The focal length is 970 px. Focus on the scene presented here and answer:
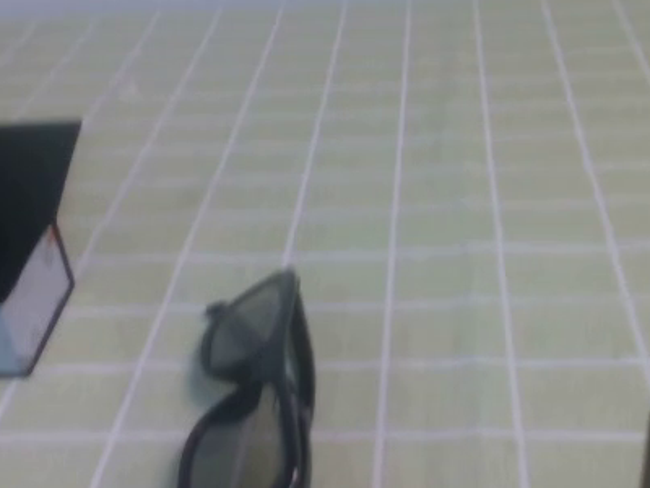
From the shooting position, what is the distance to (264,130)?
568mm

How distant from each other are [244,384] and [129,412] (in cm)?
4.7

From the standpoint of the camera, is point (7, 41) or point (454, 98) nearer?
point (454, 98)

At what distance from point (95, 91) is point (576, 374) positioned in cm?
39.7

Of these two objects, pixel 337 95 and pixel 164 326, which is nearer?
pixel 164 326

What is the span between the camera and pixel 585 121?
0.542m

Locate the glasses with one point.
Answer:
(249,425)

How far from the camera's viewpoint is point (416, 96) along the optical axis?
59.2cm

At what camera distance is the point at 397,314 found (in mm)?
400

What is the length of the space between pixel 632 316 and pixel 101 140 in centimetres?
32.5

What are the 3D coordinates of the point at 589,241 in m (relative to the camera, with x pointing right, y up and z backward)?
(0.118, 0.001, -0.437)

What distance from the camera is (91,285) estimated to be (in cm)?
44.0

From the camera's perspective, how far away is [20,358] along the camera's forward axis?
0.383 meters

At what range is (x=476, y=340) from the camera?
1.248 feet

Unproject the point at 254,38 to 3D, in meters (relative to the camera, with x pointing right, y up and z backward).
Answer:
(-0.050, 0.145, -0.701)

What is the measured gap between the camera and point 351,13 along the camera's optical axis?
0.729 metres

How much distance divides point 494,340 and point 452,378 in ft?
0.094

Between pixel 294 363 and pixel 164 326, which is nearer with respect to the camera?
pixel 294 363
